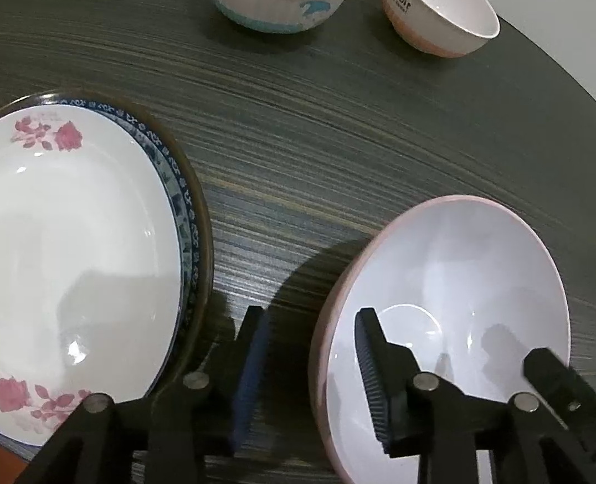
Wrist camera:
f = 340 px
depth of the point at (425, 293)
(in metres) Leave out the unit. 0.188
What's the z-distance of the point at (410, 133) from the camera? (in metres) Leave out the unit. 0.233
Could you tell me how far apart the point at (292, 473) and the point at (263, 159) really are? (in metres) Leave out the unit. 0.191
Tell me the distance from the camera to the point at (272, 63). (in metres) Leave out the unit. 0.217
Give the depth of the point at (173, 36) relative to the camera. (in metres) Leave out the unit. 0.202
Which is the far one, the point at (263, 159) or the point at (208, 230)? point at (263, 159)
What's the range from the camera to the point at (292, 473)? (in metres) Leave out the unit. 0.167
